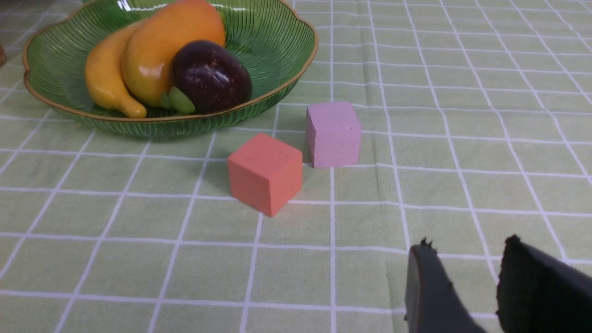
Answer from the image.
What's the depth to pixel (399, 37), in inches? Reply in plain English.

The depth of pixel (399, 37) is 18.8in.

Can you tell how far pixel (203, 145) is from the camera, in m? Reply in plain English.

Pixel (203, 145) appears at a camera distance of 0.335m.

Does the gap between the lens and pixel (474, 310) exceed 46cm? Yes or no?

No.

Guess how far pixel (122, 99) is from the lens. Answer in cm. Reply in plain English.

The z-distance from the camera to pixel (122, 99) is 34.0cm.

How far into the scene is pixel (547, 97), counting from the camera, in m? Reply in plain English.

The range from the camera to pixel (547, 97) is 0.393m.

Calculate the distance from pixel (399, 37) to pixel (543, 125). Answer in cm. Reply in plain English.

Measured in 3D, the distance from pixel (399, 37) to pixel (543, 125) is 18.9cm.

